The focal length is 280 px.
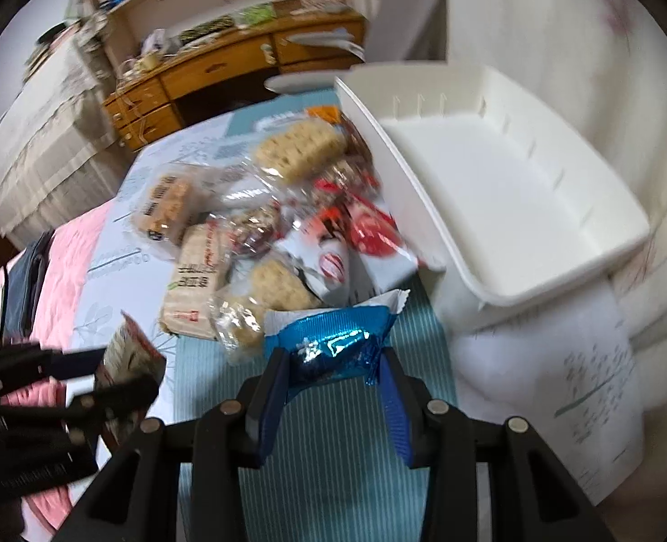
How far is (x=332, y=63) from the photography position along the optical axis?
0.891m

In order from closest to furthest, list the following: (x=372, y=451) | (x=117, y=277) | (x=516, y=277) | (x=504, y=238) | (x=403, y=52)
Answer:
(x=372, y=451), (x=516, y=277), (x=504, y=238), (x=117, y=277), (x=403, y=52)

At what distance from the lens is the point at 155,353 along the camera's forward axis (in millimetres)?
119

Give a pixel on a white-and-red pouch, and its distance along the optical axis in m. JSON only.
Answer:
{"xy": [345, 251], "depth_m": 0.163}

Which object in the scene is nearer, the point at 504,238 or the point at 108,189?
the point at 504,238

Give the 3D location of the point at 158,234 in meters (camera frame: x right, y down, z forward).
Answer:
(-0.181, -0.039, 0.243)

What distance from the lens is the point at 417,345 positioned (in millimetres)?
200

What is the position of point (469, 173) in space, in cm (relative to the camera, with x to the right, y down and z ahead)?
(15.9, -11.6, 28.4)

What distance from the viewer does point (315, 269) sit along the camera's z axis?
0.163 meters

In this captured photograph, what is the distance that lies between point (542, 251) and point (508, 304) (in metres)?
0.167

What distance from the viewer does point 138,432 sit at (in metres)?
0.055

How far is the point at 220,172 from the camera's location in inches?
11.61

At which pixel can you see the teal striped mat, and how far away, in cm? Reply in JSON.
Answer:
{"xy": [332, 446], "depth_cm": 16.9}

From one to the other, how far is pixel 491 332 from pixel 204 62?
125.0cm

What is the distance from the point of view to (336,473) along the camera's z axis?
15.8 cm

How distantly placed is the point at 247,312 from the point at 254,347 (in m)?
0.027

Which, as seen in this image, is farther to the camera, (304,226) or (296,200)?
(296,200)

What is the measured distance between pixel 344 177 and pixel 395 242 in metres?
0.117

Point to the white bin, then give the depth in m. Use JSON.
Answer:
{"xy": [513, 197], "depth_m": 0.261}

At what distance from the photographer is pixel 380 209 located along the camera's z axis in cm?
26.8

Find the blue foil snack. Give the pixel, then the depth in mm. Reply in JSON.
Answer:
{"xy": [332, 337], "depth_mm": 111}
